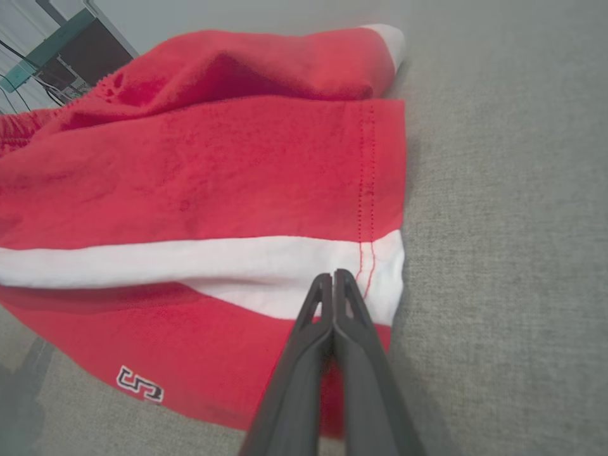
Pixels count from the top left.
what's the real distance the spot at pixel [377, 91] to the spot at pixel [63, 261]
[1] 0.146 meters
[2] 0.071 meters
[1]

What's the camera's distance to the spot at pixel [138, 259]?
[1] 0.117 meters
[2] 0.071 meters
[1]

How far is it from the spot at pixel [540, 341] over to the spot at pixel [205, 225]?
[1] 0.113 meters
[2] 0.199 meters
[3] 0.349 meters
[1]

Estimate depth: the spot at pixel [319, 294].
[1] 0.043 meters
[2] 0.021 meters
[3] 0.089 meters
[3]

